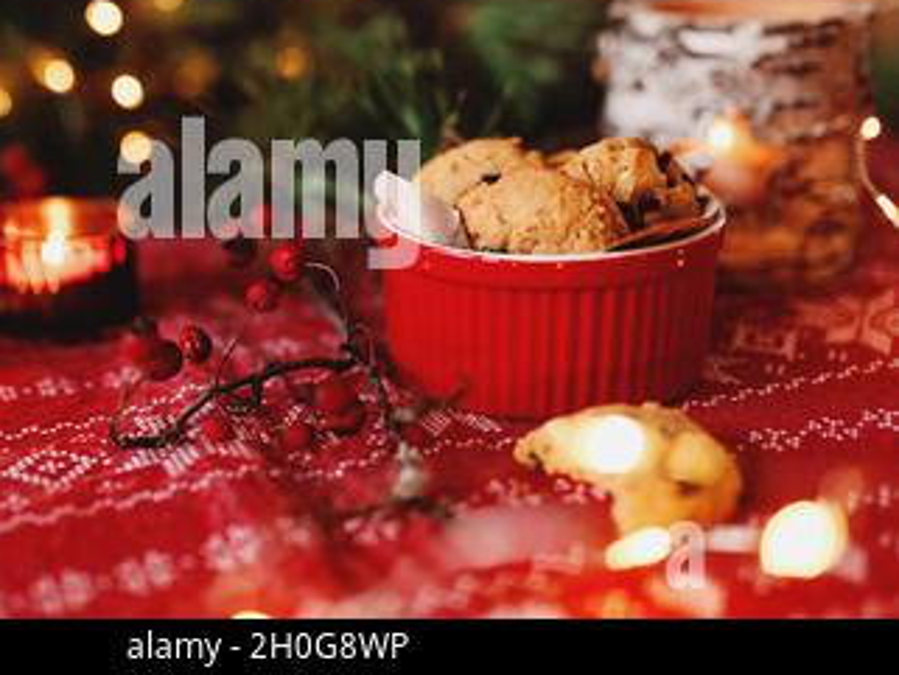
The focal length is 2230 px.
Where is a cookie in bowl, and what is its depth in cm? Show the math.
Pixel: (539, 214)
Edge pixels: (457, 205), (623, 219)
Apparent size = √((623 - 457)² + (219 - 205)²) = 167 px
Real size ≈ 5.2 cm
Depth = focal length · real size / apparent size = 2230 · 5.2 / 167 = 69.4 cm
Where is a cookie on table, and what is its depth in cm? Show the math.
Pixel: (651, 469)
Edge pixels: (525, 435), (740, 491)
Apparent size = √((740 - 525)² + (491 - 435)²) = 222 px
Real size ≈ 6.5 cm
Depth = focal length · real size / apparent size = 2230 · 6.5 / 222 = 65.3 cm
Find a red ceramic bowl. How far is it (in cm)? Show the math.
Pixel: (553, 323)
Edge pixels: (387, 331), (709, 315)
Apparent size = √((709 - 387)² + (331 - 315)²) = 322 px
Real size ≈ 10.2 cm
Depth = focal length · real size / apparent size = 2230 · 10.2 / 322 = 70.6 cm
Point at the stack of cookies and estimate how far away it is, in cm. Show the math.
Pixel: (558, 194)
Edge pixels: (418, 183), (695, 194)
Apparent size = √((695 - 418)² + (194 - 183)²) = 277 px
Real size ≈ 8.8 cm
Depth = focal length · real size / apparent size = 2230 · 8.8 / 277 = 70.8 cm
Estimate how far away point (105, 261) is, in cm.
78.5
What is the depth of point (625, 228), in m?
0.706
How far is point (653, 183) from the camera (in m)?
0.715
